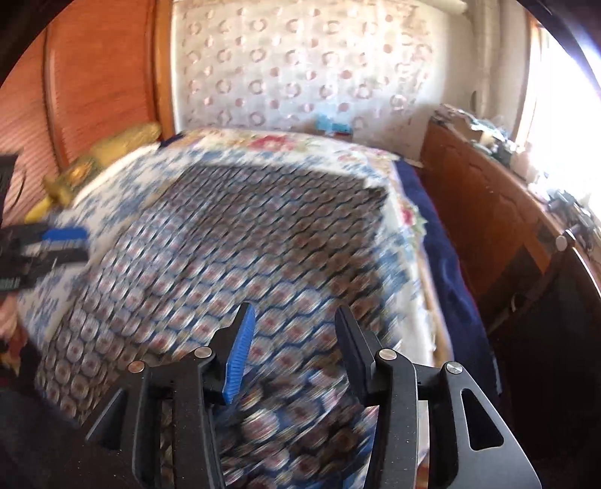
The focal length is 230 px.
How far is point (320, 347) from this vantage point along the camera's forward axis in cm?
14.3

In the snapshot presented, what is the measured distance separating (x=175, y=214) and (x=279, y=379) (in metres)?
0.207

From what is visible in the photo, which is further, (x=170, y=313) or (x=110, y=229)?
(x=110, y=229)

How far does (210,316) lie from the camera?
0.154 meters

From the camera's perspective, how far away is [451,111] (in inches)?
48.67

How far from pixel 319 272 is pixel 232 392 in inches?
5.25

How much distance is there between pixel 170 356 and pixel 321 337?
105 mm

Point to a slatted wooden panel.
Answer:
(94, 75)

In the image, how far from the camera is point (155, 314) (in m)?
0.148

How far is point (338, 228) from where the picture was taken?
0.758 ft

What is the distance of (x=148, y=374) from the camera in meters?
0.060

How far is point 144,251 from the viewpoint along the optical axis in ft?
0.636

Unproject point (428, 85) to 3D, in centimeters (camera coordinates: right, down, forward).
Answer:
(115.1, -140.0, 135.8)

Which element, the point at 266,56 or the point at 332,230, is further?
the point at 266,56

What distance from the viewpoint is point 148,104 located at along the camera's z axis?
95.4cm

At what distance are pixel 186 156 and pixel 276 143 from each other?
87.8 centimetres

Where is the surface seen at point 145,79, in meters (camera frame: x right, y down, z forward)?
(-0.840, -0.959, 0.835)

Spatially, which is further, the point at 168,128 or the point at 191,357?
the point at 168,128
